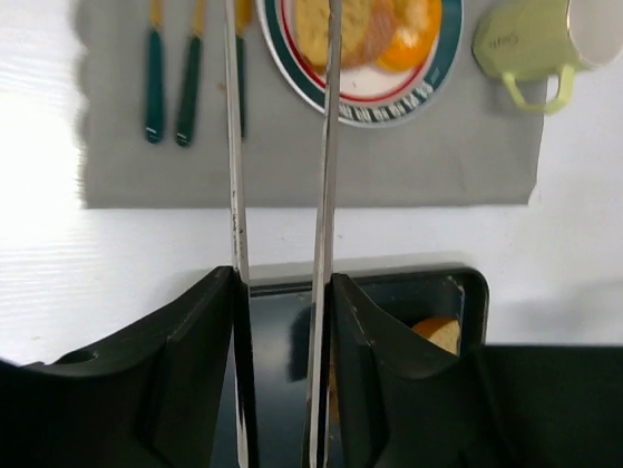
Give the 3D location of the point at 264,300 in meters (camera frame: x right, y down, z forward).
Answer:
(-0.042, 0.060, 0.394)

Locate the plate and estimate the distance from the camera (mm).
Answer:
[387,109], 395 mm

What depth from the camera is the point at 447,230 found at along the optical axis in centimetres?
47.4

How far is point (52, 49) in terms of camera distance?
29.5 cm

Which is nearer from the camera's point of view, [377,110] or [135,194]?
[135,194]

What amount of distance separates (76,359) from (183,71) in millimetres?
302

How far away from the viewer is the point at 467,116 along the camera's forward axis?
1.476ft

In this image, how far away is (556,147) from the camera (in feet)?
1.72

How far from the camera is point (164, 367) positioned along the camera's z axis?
0.07 metres

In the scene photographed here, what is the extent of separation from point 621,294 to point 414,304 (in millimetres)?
361

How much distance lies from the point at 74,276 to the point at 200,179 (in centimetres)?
12.1

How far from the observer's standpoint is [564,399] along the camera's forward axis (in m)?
0.03

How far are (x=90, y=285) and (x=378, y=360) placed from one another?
12.49 inches

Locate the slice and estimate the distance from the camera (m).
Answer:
(354, 9), 0.357 m

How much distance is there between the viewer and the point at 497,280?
0.52m

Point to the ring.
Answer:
(418, 20)

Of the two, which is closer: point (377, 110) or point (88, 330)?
point (88, 330)

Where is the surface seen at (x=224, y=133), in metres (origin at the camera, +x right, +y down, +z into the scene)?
(-0.070, -0.081, 0.350)

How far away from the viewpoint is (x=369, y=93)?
393mm

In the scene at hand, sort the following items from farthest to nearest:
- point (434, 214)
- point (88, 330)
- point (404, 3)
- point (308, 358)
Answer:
point (434, 214), point (308, 358), point (404, 3), point (88, 330)
